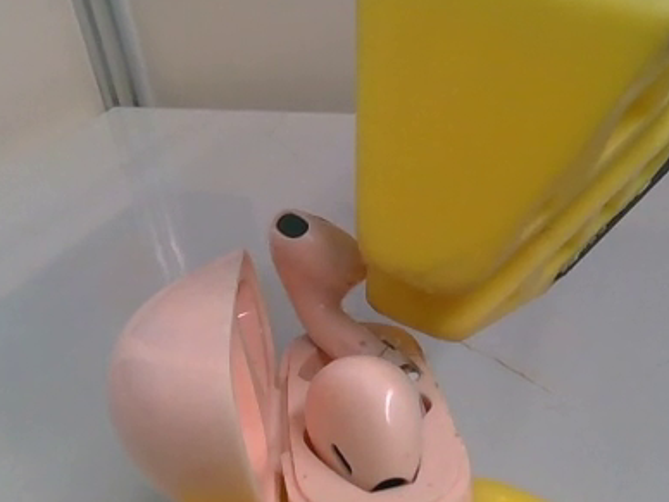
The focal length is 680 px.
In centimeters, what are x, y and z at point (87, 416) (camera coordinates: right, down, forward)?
(-10.5, 7.0, 29.2)

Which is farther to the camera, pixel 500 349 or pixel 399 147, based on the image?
pixel 500 349

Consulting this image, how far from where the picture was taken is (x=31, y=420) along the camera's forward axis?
0.295 m

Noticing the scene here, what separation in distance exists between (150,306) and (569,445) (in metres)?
0.207

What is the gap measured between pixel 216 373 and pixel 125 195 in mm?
461

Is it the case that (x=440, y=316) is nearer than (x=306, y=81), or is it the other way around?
(x=440, y=316)

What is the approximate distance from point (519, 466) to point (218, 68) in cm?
57.4

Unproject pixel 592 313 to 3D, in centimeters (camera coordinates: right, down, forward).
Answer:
(12.0, 2.9, 30.8)

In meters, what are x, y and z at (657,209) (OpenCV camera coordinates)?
(0.189, -0.024, 0.385)

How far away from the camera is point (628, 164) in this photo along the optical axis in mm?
95

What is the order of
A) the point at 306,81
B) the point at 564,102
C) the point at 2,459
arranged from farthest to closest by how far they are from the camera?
the point at 306,81, the point at 2,459, the point at 564,102

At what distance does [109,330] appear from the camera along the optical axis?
1.147 feet

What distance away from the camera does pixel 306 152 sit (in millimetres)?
537

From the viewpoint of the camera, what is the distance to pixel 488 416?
0.260 meters

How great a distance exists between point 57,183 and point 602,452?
0.451 metres

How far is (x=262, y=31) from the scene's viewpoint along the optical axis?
66.8 cm

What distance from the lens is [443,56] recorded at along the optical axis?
0.067 m

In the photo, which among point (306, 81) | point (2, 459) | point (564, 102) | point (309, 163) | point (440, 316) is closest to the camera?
point (564, 102)

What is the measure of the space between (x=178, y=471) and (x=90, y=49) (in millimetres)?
738

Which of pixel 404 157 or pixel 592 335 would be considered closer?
pixel 404 157

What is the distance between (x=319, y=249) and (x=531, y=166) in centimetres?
3.1

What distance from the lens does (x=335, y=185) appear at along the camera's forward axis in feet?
1.552

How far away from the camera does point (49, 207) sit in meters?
0.499
